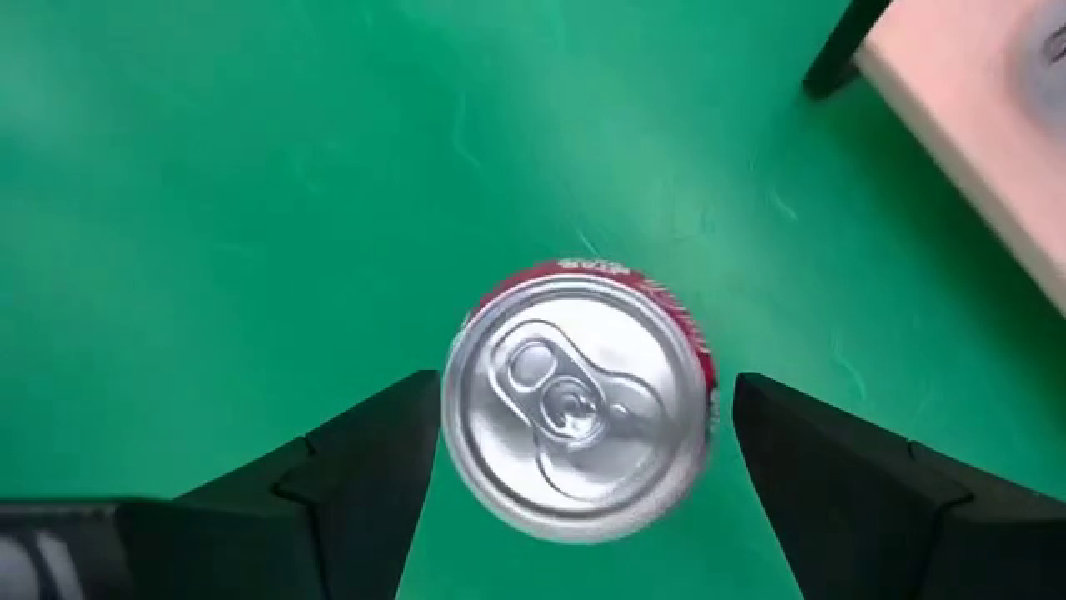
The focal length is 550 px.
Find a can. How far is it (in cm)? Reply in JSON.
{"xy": [578, 399], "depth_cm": 9.1}
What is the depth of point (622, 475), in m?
0.089
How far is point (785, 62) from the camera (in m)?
0.243
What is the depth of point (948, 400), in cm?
22.0
